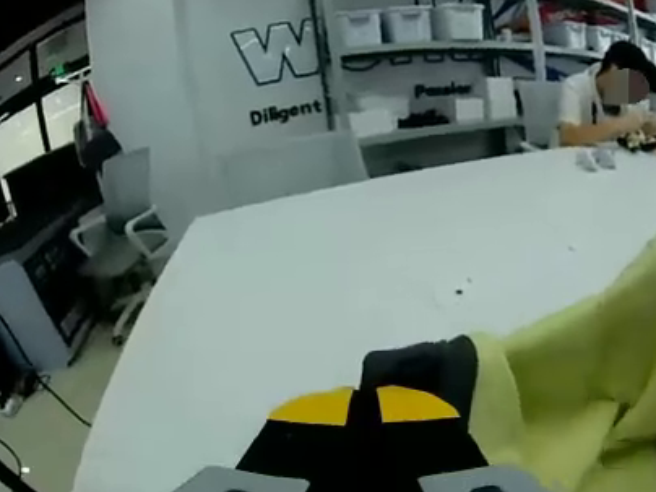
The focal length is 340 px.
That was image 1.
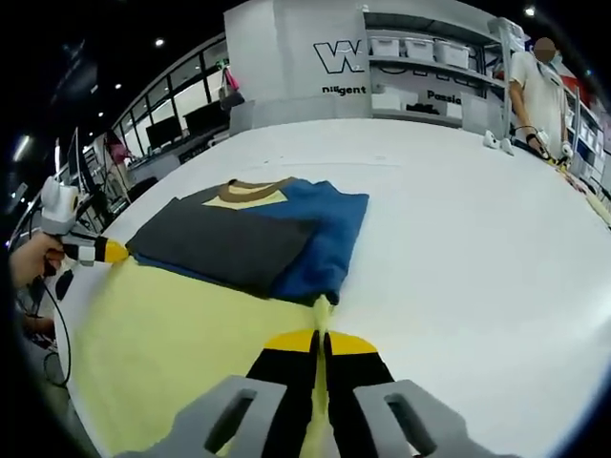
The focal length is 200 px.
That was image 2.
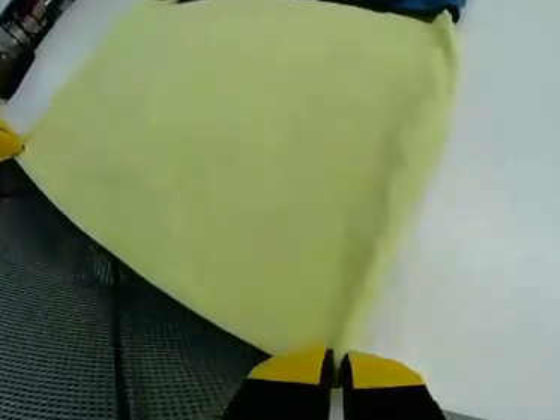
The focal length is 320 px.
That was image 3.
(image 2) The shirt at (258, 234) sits 8.0 inches from the camera.
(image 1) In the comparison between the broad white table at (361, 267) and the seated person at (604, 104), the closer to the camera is the broad white table.
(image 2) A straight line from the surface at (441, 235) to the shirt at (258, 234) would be 7.5 inches long.
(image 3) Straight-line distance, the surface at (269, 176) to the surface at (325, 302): 2.8 inches.
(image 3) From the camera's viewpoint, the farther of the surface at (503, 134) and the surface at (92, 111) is the surface at (92, 111).
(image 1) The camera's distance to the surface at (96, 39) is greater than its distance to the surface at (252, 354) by 51.1 inches.
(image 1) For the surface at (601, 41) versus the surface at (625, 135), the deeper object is the surface at (601, 41).
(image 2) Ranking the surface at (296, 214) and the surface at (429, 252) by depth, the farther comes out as the surface at (296, 214).
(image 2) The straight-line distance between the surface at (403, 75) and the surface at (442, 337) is 105.2 inches.
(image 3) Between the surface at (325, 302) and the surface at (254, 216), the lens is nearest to the surface at (325, 302).
